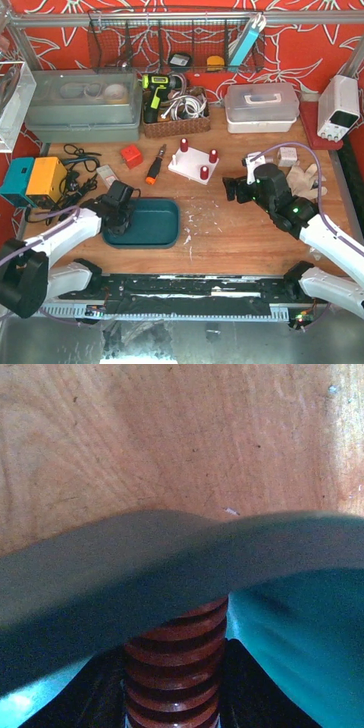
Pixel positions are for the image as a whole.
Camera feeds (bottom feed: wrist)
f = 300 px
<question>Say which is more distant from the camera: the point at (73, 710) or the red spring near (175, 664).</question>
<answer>the red spring near (175, 664)</answer>
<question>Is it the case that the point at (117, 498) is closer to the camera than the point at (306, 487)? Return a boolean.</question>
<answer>true</answer>
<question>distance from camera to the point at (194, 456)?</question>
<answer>91mm</answer>
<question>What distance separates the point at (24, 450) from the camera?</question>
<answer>73mm</answer>
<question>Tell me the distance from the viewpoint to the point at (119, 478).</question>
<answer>85mm</answer>
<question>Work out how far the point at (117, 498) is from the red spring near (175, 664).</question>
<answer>49mm</answer>
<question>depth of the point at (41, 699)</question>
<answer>93mm</answer>
